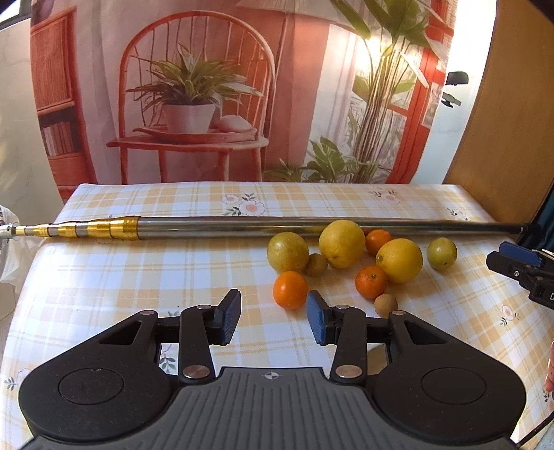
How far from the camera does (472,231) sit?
383 millimetres

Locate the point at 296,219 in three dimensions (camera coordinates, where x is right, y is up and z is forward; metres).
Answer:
(0.031, 0.018, 0.327)

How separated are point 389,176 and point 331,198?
0.444 metres

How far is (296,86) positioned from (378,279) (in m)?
0.529

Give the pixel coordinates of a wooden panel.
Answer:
[502, 104]

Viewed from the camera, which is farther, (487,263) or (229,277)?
(229,277)

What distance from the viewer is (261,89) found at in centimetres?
57.8

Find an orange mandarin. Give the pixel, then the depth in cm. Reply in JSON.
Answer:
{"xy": [290, 290], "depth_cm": 24.6}

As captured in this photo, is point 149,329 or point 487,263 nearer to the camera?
point 149,329

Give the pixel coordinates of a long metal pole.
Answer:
(277,225)

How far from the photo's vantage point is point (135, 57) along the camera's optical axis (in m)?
0.463

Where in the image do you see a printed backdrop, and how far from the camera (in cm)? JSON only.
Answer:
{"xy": [208, 87], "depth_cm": 55.4}

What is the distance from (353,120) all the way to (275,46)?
11.45 inches

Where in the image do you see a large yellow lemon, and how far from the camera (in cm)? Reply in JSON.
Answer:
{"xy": [399, 260], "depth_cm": 26.9}

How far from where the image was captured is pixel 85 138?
0.572 m

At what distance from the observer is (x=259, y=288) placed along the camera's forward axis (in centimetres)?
27.6

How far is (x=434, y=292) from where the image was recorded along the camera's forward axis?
29.2 cm

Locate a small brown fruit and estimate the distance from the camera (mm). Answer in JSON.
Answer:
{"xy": [385, 305], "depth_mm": 250}

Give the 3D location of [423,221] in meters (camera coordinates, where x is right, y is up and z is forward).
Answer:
(0.239, 0.019, 0.361)

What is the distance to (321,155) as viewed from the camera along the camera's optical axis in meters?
0.719

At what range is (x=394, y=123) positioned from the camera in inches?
25.34

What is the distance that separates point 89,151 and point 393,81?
88.9 centimetres

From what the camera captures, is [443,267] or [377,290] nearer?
[377,290]
